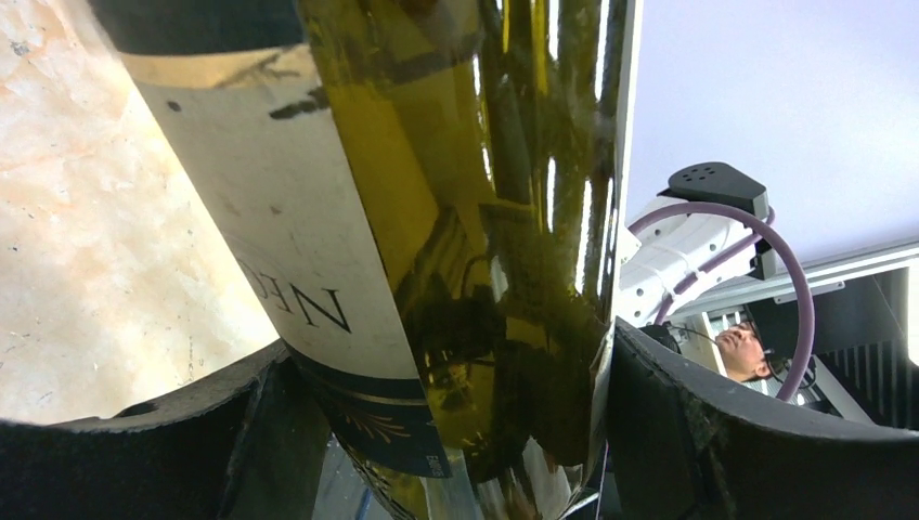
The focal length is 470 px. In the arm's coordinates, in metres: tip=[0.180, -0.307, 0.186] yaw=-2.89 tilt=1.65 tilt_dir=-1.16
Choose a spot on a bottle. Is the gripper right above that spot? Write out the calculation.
Bottle: at (397, 130)
Where the gripper would land: (88, 441)
Offset right in the image: about -0.081 m, after correcting for the viewing angle (in raw pixels, the point is right of the landing spot)
Offset up in the image: about -0.047 m, after correcting for the viewing angle (in raw pixels, the point is above the landing spot)
Image right, in the arm's axes = (cos(yaw), sin(yaw)) = (cos(-2.89), sin(-2.89)) = (-0.969, -0.249)
Image up, in the arm's axes = (-sin(yaw), cos(yaw)) = (0.249, -0.969)
Move = offset right * image right + offset up * image up = -0.081 * (-0.969, -0.249) + (-0.047) * (0.249, -0.969) = (0.067, 0.066) m
New position = tip + move = (0.180, -0.307) + (0.067, 0.066) = (0.247, -0.241) m
Length of the move = sqrt(0.067^2 + 0.066^2) = 0.094 m
Lined up (within 0.02 m)? 0.094 >= 0.02, so no
